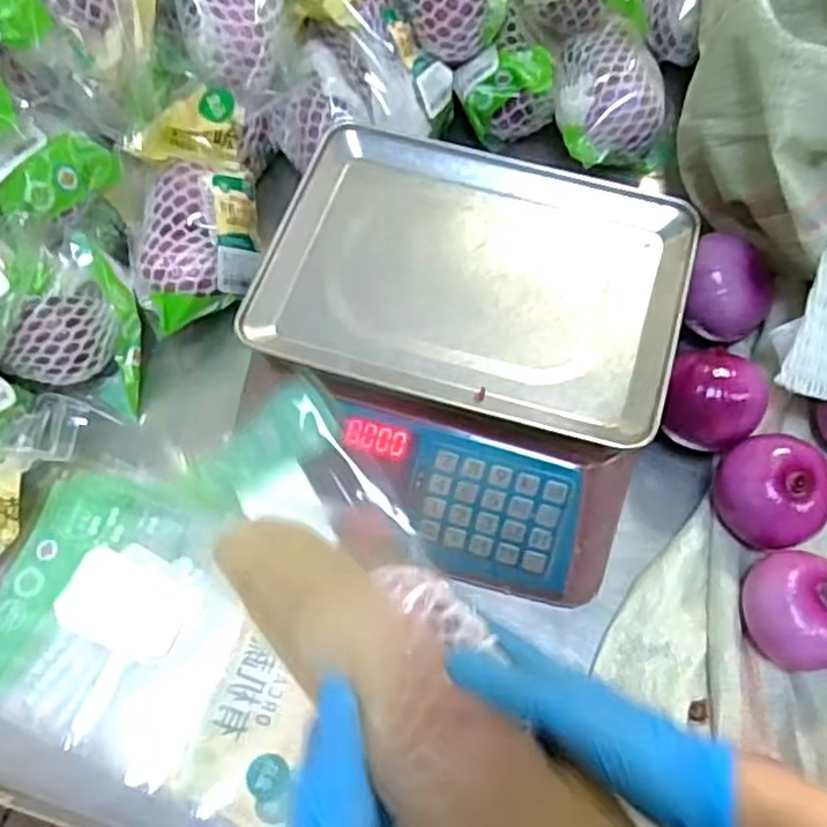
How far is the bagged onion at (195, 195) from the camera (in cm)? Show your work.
Endpoints: (194, 89), (205, 316)
Real span ~ 20.5 cm
Apparent span = sqrt((205 - 194)**2 + (316 - 89)**2) = 227 px
Focal length ~ 730 px
Depth = focal length * real span / apparent span = 730 * 20.5 / 227 = 65.9 cm
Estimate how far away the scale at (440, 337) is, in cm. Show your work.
Endpoints: (236, 313), (660, 419)
Real span ~ 36.1 cm
Apparent span = sqrt((660 - 236)**2 + (419 - 313)**2) = 437 px
Depth = focal length * real span / apparent span = 730 * 36.1 / 437 = 60.3 cm
